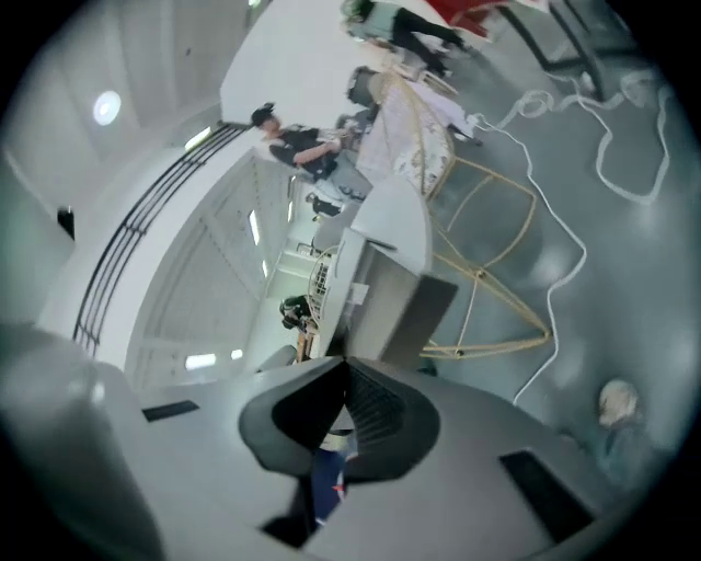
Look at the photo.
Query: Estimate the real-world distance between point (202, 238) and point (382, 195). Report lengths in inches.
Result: 120.1
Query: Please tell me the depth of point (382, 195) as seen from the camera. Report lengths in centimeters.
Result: 32.4
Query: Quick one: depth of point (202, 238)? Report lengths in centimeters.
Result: 211.0
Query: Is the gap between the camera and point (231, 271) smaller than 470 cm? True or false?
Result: true
